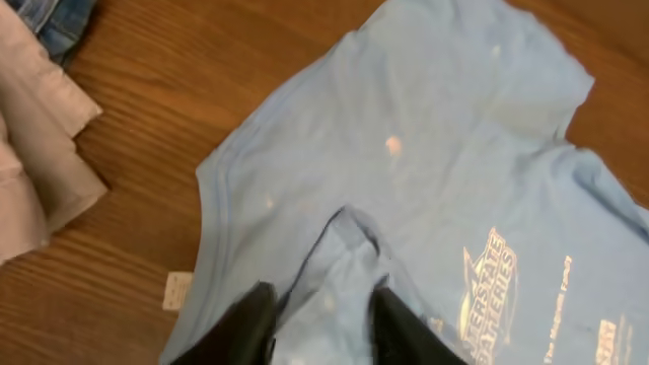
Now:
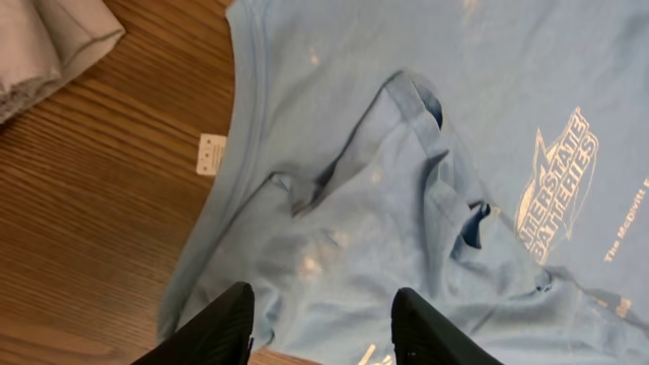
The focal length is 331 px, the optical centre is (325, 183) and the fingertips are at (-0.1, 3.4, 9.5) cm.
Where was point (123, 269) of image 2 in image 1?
out of view
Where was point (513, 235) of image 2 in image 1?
[458, 346]
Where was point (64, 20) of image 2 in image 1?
[57, 189]
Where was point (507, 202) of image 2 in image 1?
[448, 313]
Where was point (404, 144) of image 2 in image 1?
[350, 269]
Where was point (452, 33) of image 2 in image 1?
[383, 176]
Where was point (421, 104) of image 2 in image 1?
[362, 234]
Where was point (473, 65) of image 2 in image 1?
[402, 199]
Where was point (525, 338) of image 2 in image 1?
out of view
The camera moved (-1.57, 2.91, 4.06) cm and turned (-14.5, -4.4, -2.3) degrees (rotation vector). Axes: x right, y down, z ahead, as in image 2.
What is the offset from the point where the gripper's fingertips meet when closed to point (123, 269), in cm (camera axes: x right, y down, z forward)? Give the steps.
In image 1: out of view, so can't triangulate
Depth ≈ 21.6 cm
Right of the camera ≈ -13.4 cm
Down from the camera ≈ 5.7 cm
Offset = (right, down, depth) − fingertips = (-13.4, 5.7, 21.6) − (-0.1, 3.4, 9.5) = (-13.3, 2.3, 12.1) cm
Between the fingers? no
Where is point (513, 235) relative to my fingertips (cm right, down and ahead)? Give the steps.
In image 1: (458, 346)
Lens distortion: small
Corrected for the turn = (458, 346) rotated by (14.5, 4.4, 2.3) degrees = (471, 260)
Parallax in x = 471 − 513 = -42 px
Pixels from centre = 471 − 325 = 146 px
Depth = (focal length × move right − pixels from centre × move ahead) / parallax = (331 × (-1.57) − 146 × 4.06) / (-42) = (-519.67 − 592.76) / (-42) = -1112.43 / (-42) = 26.5 cm
Right of the camera ≈ 15.3 cm
Down from the camera ≈ 4.2 cm
Offset = (right, down, depth) − fingertips = (15.3, 4.2, 26.5) − (-0.1, 3.4, 9.5) = (15.4, 0.8, 17.0) cm
Between the fingers? no
